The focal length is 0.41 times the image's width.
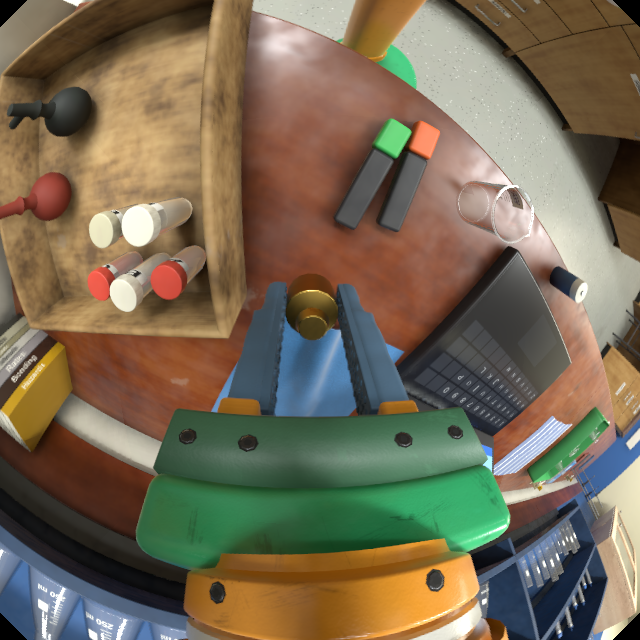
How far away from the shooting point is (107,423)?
0.382 metres

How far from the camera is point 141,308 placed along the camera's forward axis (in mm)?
228

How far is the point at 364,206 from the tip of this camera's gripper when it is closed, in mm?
112

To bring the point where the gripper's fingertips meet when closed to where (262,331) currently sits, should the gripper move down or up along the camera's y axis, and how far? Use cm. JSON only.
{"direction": "down", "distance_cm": 2.1}

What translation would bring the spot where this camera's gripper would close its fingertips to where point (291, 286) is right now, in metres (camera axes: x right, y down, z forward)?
(-0.013, -0.005, -0.003)

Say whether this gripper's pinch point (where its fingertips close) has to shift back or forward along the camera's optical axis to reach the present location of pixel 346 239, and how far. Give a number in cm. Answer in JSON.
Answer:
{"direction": "forward", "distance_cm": 8.6}

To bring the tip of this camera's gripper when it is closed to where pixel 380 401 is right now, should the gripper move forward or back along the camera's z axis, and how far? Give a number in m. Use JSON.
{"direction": "back", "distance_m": 0.087}

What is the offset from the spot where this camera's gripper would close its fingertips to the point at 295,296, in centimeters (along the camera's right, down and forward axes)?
(-0.8, 0.3, -2.1)

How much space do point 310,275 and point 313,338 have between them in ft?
0.144

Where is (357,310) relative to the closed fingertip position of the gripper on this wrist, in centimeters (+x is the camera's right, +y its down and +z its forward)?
(2.5, 1.2, -3.5)

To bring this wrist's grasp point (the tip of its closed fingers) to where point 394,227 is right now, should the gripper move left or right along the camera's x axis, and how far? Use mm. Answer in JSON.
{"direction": "right", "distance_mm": 77}

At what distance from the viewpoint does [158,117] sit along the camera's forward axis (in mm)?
163

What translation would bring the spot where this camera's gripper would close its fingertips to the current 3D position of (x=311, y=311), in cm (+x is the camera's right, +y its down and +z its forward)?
(0.1, 1.2, -2.9)

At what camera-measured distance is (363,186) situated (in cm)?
21.1

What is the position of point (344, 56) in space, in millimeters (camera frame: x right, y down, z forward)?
(23, -245, 153)

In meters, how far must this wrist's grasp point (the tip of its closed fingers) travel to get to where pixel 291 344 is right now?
0.158

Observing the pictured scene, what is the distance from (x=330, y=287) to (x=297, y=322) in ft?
0.117

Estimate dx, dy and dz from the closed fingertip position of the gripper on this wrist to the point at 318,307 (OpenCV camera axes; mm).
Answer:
(5, 9, -18)

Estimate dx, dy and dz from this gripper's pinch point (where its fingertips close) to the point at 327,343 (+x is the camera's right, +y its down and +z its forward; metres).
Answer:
(0.014, 0.043, 0.124)

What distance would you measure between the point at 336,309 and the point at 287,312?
1.13 inches
